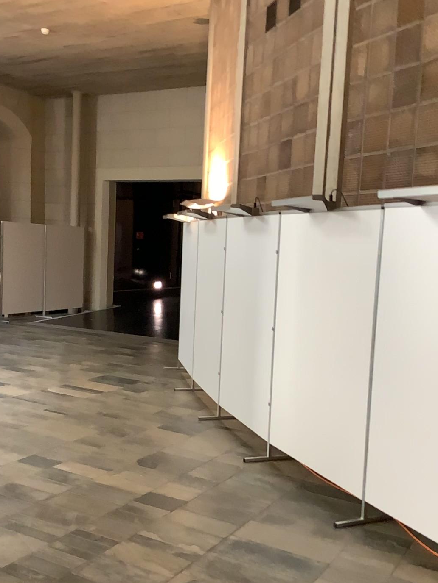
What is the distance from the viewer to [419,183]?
4133mm

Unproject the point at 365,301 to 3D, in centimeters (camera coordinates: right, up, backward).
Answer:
(89, -6, -415)

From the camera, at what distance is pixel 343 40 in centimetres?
486

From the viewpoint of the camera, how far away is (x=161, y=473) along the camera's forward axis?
4811 millimetres

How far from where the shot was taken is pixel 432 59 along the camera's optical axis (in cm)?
407

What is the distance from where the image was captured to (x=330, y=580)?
3.39m

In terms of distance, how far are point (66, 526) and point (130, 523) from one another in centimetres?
37

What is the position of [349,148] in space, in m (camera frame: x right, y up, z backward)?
(0.92, 1.00, -4.80)

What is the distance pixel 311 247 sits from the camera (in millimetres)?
4761

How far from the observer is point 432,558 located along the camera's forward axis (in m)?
3.65

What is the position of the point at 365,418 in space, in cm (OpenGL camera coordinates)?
(90, -78, -417)

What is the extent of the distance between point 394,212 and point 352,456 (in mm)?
1555

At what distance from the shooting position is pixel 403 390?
12.7ft

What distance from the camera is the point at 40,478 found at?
4526 millimetres
